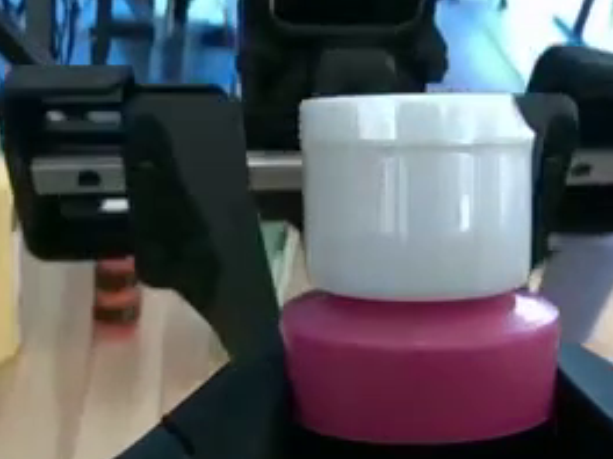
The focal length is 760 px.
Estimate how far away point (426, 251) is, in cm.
7.9
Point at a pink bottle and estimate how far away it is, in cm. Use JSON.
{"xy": [421, 346], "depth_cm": 7.7}
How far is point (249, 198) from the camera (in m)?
0.17
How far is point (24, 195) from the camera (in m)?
0.20
